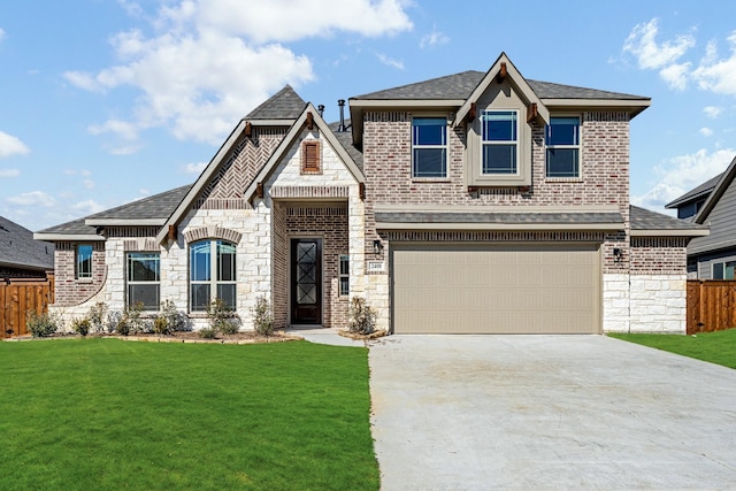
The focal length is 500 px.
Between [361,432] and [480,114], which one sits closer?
[361,432]

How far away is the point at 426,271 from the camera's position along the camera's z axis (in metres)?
14.4

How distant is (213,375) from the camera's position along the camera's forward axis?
8430 mm

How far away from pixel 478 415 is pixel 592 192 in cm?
1021

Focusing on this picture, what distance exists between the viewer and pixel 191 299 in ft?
47.8

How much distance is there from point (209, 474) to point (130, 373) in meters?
4.96

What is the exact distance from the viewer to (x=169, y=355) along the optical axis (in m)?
10.6

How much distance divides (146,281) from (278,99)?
701 cm

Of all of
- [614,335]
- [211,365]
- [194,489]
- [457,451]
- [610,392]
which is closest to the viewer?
[194,489]

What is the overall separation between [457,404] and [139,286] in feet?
36.5

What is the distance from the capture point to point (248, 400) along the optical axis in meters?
6.68

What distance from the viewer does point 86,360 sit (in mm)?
9773

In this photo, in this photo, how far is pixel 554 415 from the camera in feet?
21.0

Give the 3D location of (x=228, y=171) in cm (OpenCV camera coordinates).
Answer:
(-413, -217, 1487)

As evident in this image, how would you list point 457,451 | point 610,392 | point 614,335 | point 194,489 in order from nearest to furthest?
point 194,489 → point 457,451 → point 610,392 → point 614,335

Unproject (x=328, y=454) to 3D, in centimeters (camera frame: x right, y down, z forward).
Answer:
(-38, 199, 478)

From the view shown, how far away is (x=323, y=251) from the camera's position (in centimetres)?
1619

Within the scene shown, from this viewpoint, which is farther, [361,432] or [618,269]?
[618,269]

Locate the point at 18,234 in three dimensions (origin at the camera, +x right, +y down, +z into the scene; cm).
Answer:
(-2064, -68, 2977)

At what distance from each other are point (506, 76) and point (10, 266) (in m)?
24.6

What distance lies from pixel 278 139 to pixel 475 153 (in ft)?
19.5

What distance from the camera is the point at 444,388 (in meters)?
7.87
